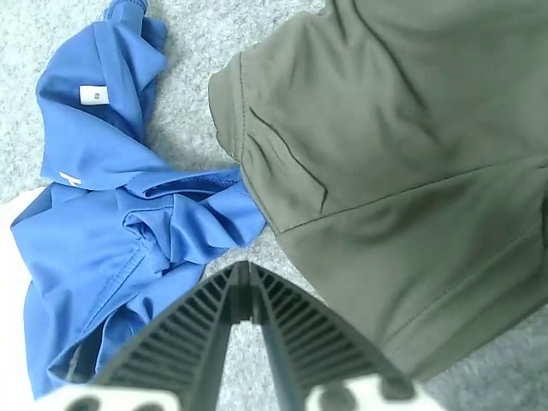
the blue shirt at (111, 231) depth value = 0.25 metres
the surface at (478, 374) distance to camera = 0.19 metres
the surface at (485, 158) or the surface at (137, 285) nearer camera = The surface at (485, 158)
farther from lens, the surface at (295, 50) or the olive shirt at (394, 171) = The surface at (295, 50)
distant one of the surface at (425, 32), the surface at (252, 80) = The surface at (252, 80)
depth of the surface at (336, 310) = 0.22 metres
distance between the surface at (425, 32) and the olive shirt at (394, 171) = 0.08 metres
